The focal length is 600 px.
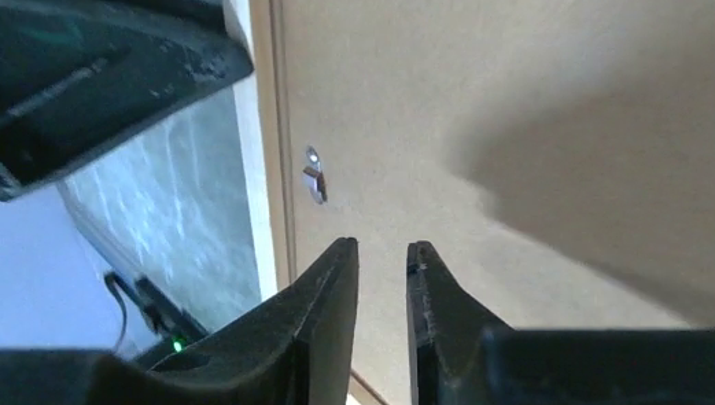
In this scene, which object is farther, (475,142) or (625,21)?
(475,142)

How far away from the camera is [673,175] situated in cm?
10.8

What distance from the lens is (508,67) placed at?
0.418 ft

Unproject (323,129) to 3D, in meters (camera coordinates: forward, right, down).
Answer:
(0.202, -0.011, -0.025)

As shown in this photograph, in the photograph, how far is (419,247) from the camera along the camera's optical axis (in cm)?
13.4

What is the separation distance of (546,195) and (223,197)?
0.737 ft

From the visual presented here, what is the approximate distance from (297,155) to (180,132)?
0.13 m

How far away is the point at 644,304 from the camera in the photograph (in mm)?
129

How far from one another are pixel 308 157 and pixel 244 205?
0.10 meters

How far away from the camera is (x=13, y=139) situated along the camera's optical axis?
7.56 inches

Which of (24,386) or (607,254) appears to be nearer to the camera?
(24,386)

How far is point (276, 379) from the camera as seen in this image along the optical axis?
64 millimetres

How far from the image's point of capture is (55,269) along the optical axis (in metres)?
0.76

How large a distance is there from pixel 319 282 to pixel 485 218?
64mm

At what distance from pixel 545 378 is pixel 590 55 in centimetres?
9.3

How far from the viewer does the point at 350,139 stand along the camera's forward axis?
191 millimetres

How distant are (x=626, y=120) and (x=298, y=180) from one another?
0.14 meters

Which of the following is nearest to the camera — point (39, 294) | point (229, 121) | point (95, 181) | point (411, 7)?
point (411, 7)

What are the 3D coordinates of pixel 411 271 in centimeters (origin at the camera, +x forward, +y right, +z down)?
(11.8, 1.1, 1.3)

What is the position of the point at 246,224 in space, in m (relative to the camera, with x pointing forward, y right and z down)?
(0.323, -0.058, 0.011)

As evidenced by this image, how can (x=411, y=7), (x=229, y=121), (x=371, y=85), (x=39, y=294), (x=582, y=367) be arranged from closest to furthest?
(x=582, y=367) → (x=411, y=7) → (x=371, y=85) → (x=229, y=121) → (x=39, y=294)

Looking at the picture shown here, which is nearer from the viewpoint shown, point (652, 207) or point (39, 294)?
point (652, 207)

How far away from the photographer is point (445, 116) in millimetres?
151
